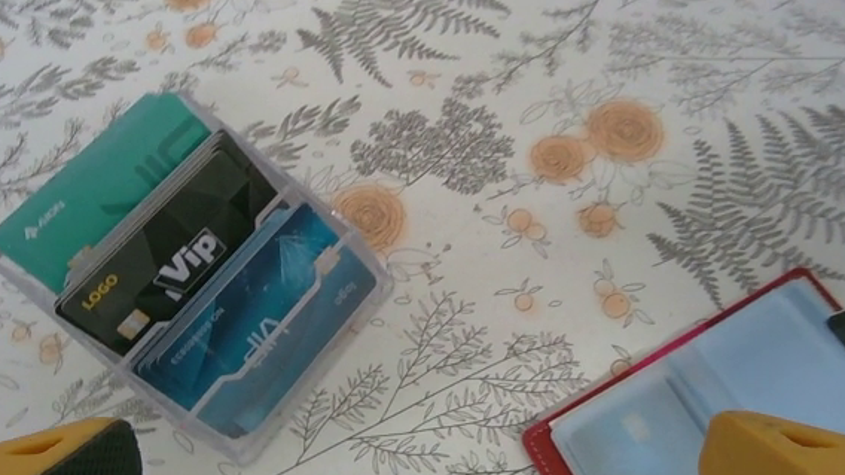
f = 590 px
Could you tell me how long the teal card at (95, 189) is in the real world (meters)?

0.09

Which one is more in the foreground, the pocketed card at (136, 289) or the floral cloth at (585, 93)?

pocketed card

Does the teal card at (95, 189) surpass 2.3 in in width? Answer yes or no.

no

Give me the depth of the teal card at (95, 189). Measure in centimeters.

24

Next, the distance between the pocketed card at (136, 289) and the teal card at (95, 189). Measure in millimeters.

44

